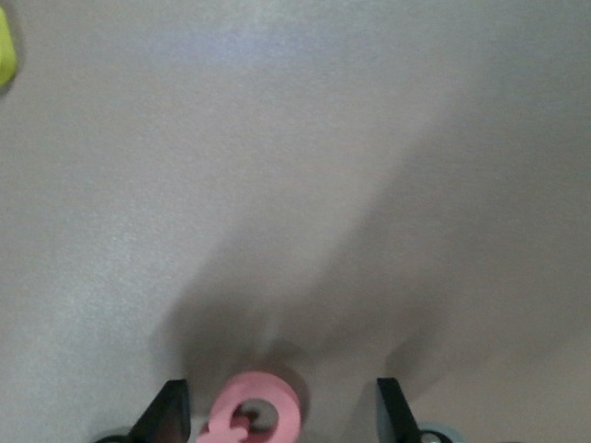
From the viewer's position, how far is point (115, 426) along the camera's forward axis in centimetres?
15.8

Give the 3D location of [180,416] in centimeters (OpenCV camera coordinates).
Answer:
(-4.0, 6.7, 14.4)

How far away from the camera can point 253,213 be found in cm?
14.7

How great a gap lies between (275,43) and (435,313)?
108 mm

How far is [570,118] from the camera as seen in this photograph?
0.143m

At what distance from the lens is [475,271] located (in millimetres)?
150

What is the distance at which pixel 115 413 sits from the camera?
6.18 inches

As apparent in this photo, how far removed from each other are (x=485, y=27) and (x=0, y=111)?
0.528 feet

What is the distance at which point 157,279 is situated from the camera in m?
0.150

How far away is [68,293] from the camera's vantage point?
15.1 cm

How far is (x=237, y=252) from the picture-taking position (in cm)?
14.9

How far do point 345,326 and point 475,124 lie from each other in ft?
0.274

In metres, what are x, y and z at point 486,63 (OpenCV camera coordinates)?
(0.064, -0.053, 0.140)

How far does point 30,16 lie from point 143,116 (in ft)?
0.148

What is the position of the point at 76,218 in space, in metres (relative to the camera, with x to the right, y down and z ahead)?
(-0.075, -0.001, 0.147)

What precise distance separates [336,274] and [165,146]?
0.073 meters

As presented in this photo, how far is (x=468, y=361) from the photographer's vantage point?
0.507 ft
